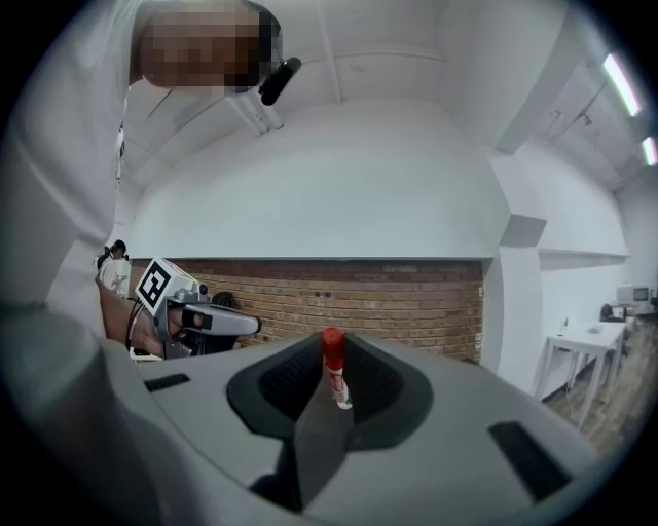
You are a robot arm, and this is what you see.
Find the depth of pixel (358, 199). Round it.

94 centimeters

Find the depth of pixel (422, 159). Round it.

90 centimeters

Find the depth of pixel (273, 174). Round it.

114 centimeters

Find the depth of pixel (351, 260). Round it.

101 centimeters

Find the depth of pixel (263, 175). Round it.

116 centimeters

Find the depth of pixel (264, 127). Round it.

127 centimeters

